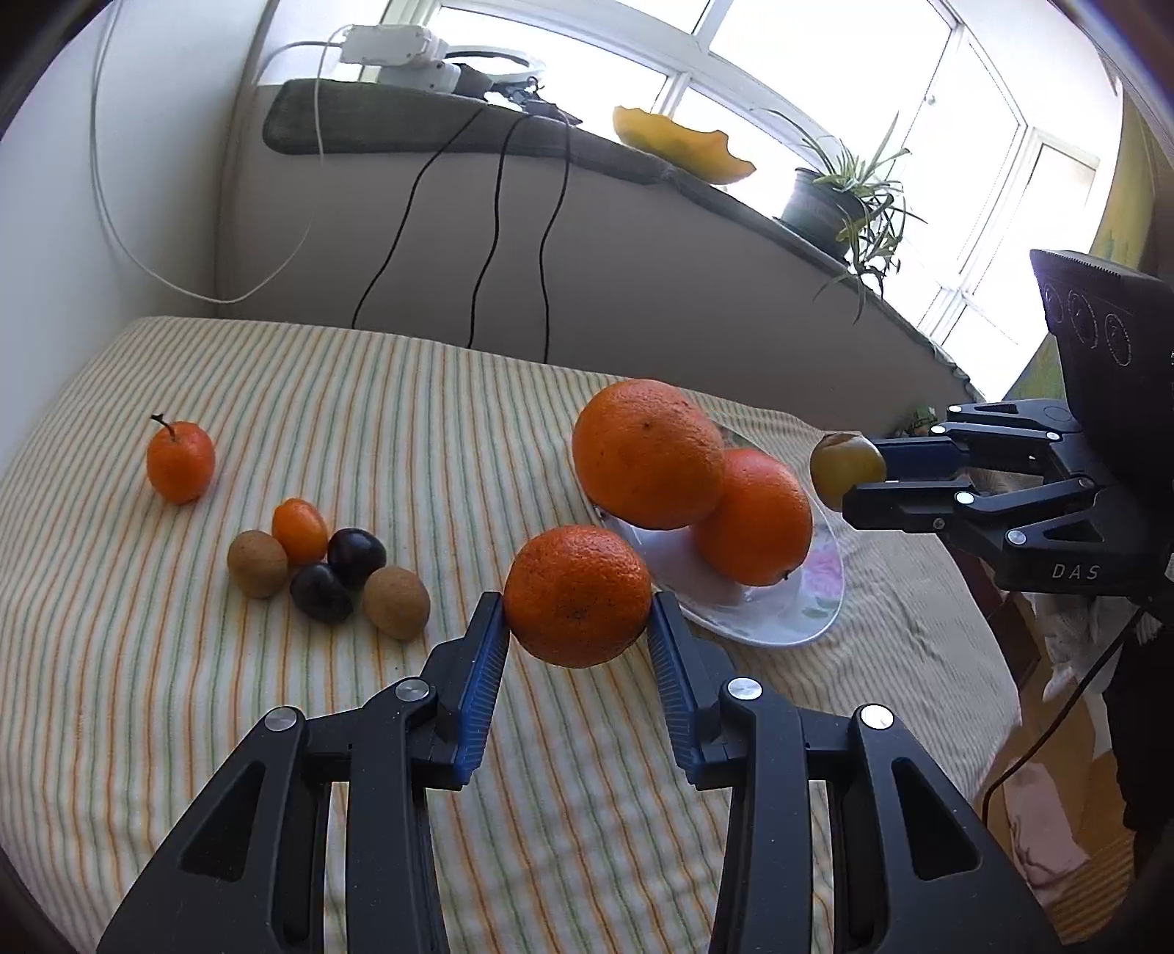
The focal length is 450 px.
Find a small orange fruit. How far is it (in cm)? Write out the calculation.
Position in the image: (577, 601)
Edges: (503, 596), (651, 596)
Size in the image = 651 - 503 = 148 px
Actual size ≈ 3.6 cm
Distance from the camera = focal length × actual size / size in the image = 450 × 3.6 / 148 = 10.9 cm
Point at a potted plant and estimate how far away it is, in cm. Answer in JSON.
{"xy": [858, 203], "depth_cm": 42.0}
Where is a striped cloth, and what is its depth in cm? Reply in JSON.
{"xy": [577, 846], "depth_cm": 11.9}
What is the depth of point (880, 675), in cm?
23.0
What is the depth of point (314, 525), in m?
0.160
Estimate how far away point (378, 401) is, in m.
0.244
